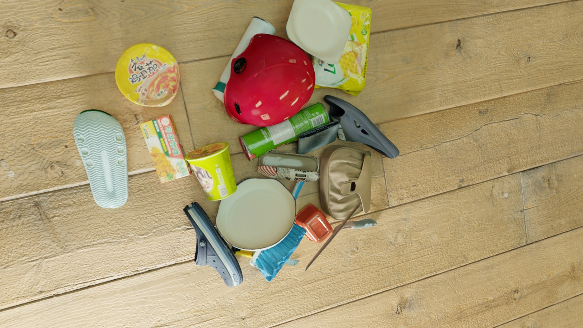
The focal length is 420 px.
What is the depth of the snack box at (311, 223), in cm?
114.1
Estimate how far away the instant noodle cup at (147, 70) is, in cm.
97.0
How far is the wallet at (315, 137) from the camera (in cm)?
111.5
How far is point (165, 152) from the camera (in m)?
1.015
